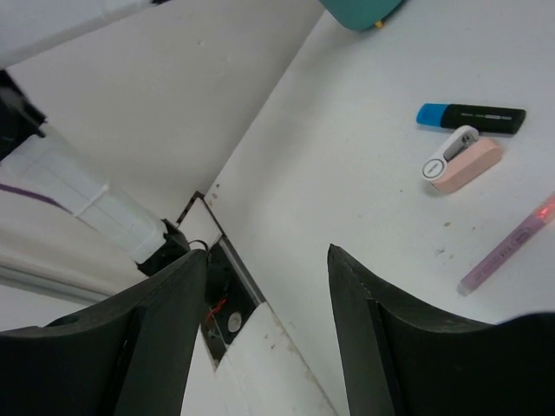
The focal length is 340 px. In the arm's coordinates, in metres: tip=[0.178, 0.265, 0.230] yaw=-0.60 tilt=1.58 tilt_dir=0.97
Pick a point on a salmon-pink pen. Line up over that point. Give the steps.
Salmon-pink pen: at (469, 285)
Going straight down, the gripper lands at: (470, 357)
Error right in the image: about 0.019 m
Error up in the image: about 0.053 m
Image right, in the arm's axes = (cos(yaw), sin(yaw)) = (cos(-0.60), sin(-0.60)) = (0.825, -0.565)
Image up, in the arm's axes = (-sin(yaw), cos(yaw)) = (0.565, 0.825)
Move = error right * image right + error up * image up = 0.019 * (0.825, -0.565) + 0.053 * (0.565, 0.825) = (0.046, 0.033) m
Target = tip + move = (0.178, 0.265) + (0.046, 0.033) = (0.224, 0.298) m
Distance to move = sqrt(0.046^2 + 0.033^2) = 0.057 m
Lined up already (within 0.02 m)? 0.057 >= 0.02, so no
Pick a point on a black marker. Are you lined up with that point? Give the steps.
Black marker: at (447, 116)
Going straight down, the gripper lands at: (470, 357)
Error right in the image: about 0.068 m, after correcting for the viewing angle (in raw pixels, the point is left of the landing spot)
Error up in the image: about 0.220 m
Image right, in the arm's axes = (cos(yaw), sin(yaw)) = (cos(-0.60), sin(-0.60)) = (0.825, -0.565)
Image up, in the arm's axes = (-sin(yaw), cos(yaw)) = (0.565, 0.825)
Move = error right * image right + error up * image up = 0.068 * (0.825, -0.565) + 0.220 * (0.565, 0.825) = (0.180, 0.143) m
Target = tip + move = (0.178, 0.265) + (0.180, 0.143) = (0.358, 0.408) m
Distance to move = sqrt(0.180^2 + 0.143^2) = 0.230 m
Lined up (within 0.02 m)? 0.230 >= 0.02, so no
